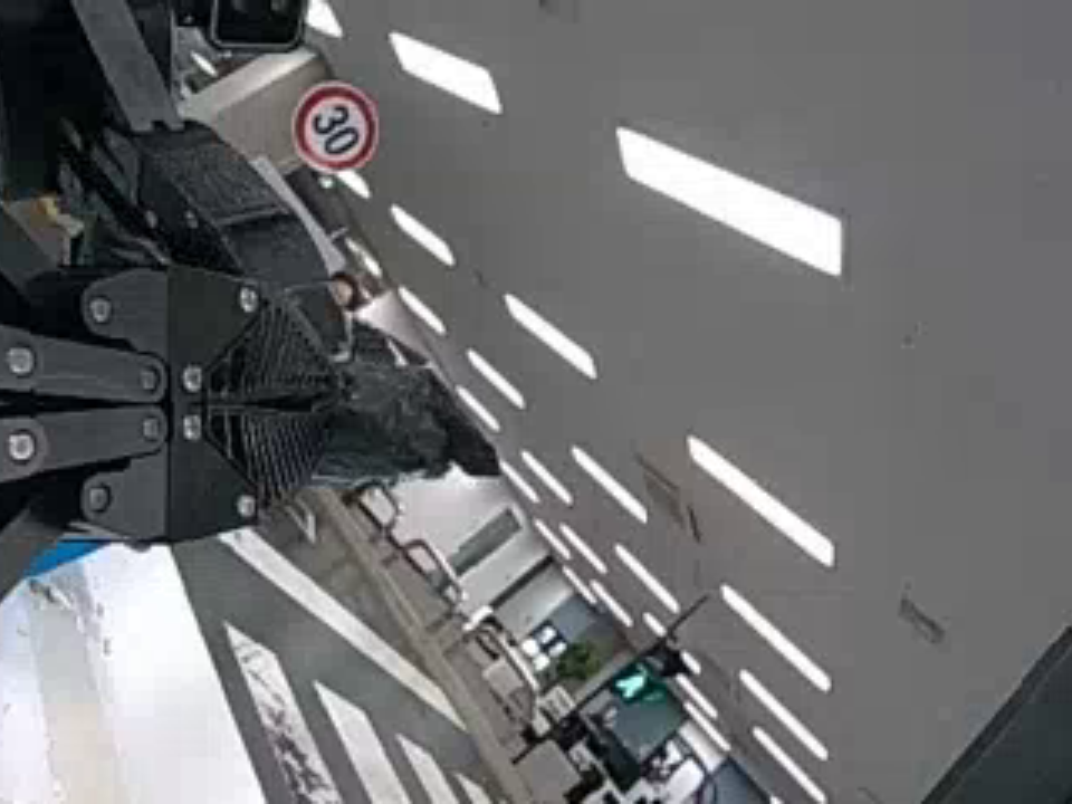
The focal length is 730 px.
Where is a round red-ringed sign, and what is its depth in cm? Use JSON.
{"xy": [336, 128], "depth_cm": 368.8}
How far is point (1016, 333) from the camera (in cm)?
229.0
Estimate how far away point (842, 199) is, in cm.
255.0
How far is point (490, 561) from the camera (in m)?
9.151
